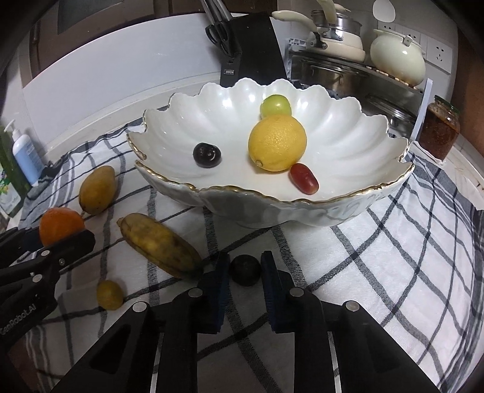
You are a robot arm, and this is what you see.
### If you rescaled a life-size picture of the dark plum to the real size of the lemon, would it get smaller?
No

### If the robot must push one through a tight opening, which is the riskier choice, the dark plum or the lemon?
The lemon

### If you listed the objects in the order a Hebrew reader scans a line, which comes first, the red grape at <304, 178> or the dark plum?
The red grape

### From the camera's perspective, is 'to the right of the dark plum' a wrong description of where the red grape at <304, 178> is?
No

